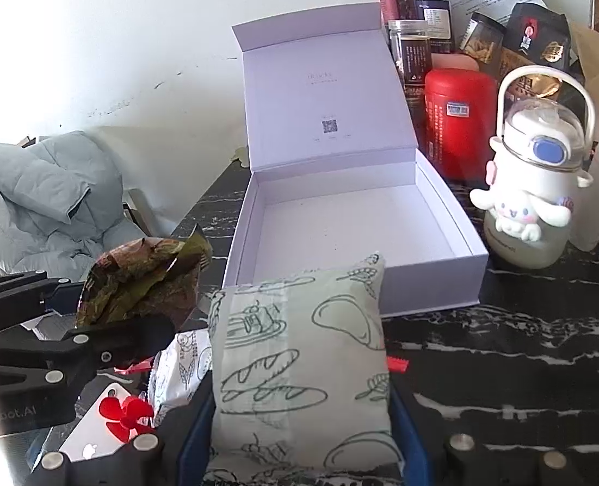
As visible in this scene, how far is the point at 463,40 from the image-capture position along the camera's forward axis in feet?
1.391

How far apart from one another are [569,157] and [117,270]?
1.040 ft

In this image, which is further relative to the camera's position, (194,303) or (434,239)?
(434,239)

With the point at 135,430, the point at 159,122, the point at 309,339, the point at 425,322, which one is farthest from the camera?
the point at 159,122

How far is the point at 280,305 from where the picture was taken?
112mm

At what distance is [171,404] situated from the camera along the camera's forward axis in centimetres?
22.1

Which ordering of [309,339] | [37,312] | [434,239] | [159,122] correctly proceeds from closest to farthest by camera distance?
1. [309,339]
2. [37,312]
3. [434,239]
4. [159,122]

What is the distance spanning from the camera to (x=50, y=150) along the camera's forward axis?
0.732 metres

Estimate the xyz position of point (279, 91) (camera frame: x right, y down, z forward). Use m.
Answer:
(-0.028, -0.222, 0.453)

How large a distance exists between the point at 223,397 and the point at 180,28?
0.771 m

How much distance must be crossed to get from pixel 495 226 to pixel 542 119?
117 millimetres

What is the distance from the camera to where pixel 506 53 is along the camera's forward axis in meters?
0.382

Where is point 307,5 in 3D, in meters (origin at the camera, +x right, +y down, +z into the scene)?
(0.014, -0.459, 0.523)

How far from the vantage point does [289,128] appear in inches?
17.36

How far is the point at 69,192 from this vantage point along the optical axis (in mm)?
679

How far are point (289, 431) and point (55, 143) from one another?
1026mm

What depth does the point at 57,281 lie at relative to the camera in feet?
0.522

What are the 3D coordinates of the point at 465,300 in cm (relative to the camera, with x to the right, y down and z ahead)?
(15.1, 4.9, 27.3)

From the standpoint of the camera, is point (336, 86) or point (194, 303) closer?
point (194, 303)

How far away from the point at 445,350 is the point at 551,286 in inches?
5.77

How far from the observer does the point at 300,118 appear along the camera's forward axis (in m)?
0.441

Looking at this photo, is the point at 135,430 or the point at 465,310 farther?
the point at 465,310

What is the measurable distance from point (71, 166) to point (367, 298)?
942 mm
